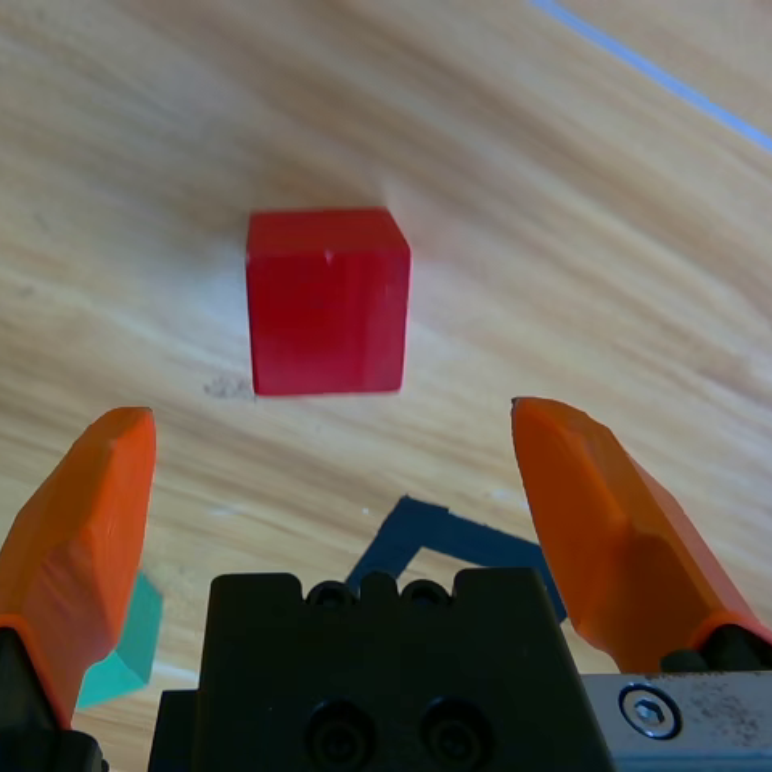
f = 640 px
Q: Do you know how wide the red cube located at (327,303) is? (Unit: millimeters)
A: 39 millimeters
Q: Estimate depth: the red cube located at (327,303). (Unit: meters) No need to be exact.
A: 0.16 meters
